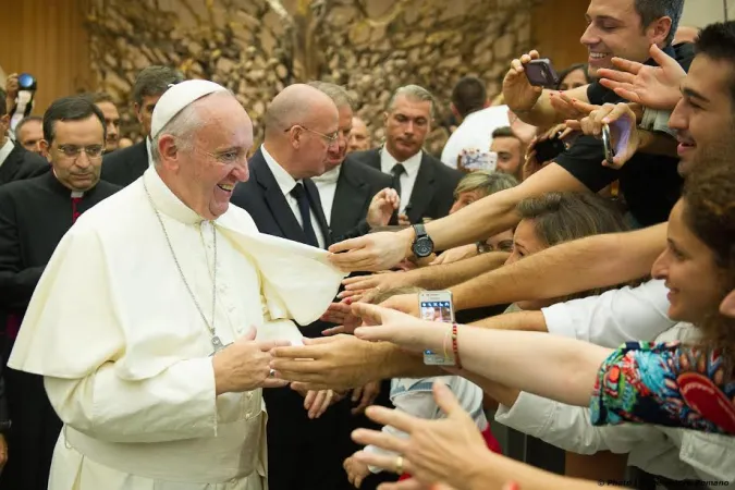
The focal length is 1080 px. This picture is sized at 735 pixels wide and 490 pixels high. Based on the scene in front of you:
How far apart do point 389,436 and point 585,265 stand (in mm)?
1186

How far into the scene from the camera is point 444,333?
2.85 meters

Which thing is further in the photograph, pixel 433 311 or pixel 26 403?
pixel 26 403

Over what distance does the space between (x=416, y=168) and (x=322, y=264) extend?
297 centimetres

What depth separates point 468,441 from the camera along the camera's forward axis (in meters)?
2.27

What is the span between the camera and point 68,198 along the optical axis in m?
4.86

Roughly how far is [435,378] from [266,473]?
644 millimetres

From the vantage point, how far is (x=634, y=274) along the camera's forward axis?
3.25 m

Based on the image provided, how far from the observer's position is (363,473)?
3.56 metres

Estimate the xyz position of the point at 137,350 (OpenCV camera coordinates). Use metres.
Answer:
(-0.65, 0.30, 3.06)

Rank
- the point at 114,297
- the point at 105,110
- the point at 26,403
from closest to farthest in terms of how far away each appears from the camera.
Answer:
1. the point at 114,297
2. the point at 26,403
3. the point at 105,110

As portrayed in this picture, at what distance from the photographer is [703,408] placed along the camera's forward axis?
238 cm

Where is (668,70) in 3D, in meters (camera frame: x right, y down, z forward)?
(0.94, -0.54, 3.38)

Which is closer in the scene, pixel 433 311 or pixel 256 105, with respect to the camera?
pixel 433 311

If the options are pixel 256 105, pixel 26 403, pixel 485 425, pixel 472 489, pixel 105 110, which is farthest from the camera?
pixel 256 105

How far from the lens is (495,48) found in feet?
34.2

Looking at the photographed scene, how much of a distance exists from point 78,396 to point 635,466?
5.60 ft

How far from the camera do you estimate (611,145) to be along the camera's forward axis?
330 cm

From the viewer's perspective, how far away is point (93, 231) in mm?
3201

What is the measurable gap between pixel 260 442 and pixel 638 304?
127 centimetres

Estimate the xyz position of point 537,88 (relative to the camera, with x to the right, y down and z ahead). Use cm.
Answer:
(65, -60, 417)

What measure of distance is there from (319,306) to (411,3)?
7272 mm

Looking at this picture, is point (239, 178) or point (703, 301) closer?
point (703, 301)
